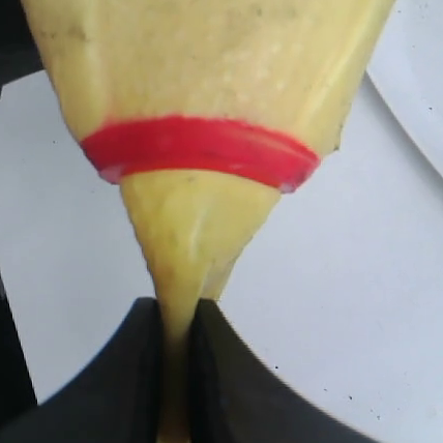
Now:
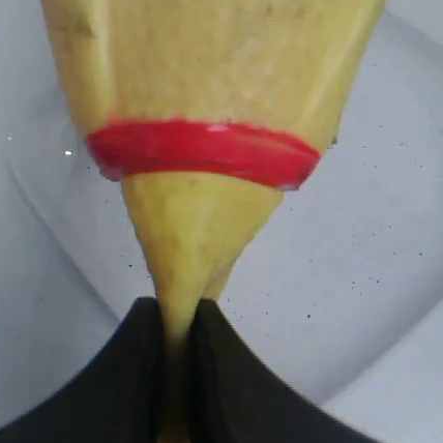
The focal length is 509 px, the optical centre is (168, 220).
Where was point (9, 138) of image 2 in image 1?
out of view
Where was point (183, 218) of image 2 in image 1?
moved
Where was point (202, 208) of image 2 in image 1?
moved
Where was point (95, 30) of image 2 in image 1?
moved
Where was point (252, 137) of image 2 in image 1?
moved
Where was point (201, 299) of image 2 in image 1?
on the gripper
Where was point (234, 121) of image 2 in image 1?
moved
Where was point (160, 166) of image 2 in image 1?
moved
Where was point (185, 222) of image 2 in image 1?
moved
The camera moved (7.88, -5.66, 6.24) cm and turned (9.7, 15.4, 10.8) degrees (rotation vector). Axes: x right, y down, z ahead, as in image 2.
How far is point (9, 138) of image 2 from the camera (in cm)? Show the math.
Match in image 1: out of view, so can't triangulate
Depth: about 32.1 cm
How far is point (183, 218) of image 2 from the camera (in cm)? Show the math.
Match in image 1: it moved, so can't triangulate
Depth: about 10.0 cm
